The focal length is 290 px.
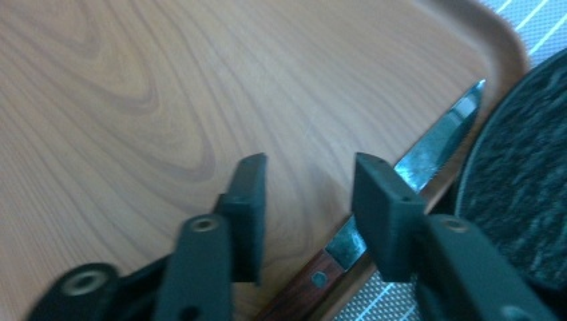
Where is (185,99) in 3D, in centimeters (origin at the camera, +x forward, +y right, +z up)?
(14.5, -4.8, 3.1)

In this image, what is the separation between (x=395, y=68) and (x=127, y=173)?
14.0 cm

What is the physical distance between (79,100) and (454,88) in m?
0.187

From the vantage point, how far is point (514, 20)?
0.481 ft

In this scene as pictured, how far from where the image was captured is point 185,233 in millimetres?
67

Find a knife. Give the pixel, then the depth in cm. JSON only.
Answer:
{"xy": [433, 142], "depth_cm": 13.2}

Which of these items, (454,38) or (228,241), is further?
(454,38)

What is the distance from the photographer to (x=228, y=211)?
0.075 meters

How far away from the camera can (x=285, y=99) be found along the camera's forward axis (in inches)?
5.58

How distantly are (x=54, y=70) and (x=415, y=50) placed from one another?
0.615 feet

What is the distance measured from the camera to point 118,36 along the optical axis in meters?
0.154

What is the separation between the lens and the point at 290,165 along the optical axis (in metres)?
0.135

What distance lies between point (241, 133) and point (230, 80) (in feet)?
0.092

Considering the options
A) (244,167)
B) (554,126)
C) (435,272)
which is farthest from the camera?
(554,126)

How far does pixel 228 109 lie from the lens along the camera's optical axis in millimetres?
142

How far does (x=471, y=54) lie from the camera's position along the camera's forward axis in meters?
0.141

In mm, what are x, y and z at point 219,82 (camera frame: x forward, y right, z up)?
(145, -31, 40)

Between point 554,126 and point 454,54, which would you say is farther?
point 454,54
